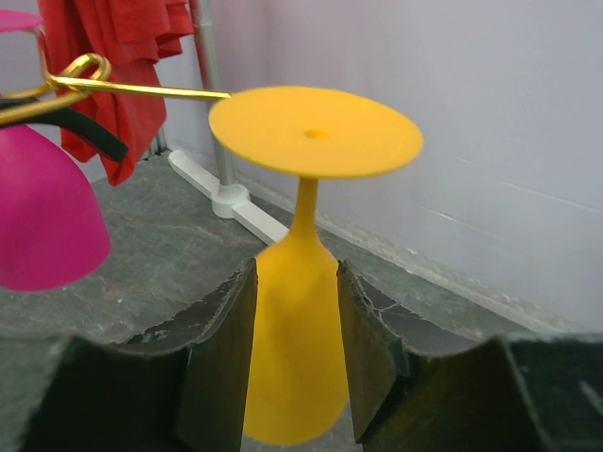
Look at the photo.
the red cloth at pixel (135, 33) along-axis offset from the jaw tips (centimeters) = 18.8
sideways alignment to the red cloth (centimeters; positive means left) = +11.5
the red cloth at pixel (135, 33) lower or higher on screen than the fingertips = higher
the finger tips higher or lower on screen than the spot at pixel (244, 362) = higher
